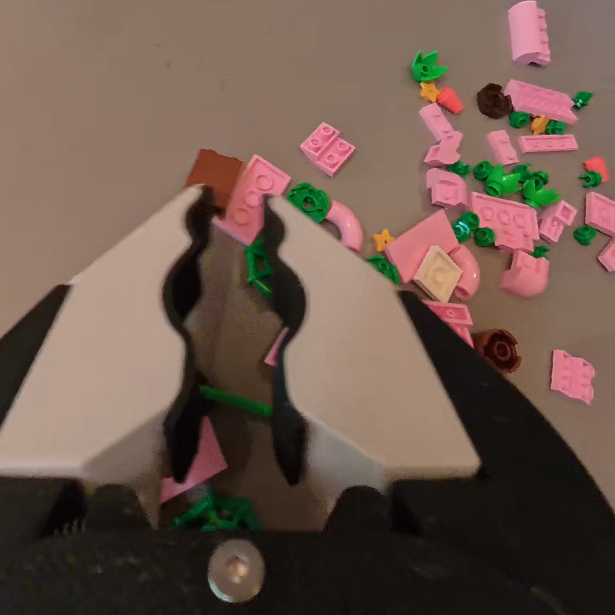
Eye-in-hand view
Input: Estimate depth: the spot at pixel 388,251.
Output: Approximately 180 mm
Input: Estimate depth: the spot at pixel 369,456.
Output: Approximately 70 mm
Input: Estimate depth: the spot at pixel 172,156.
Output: Approximately 158 mm
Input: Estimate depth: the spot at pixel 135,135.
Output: Approximately 154 mm
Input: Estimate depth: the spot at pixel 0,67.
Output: Approximately 138 mm
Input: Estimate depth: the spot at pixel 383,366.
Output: Approximately 83 mm
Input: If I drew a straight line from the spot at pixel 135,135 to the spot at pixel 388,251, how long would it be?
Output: Approximately 100 mm
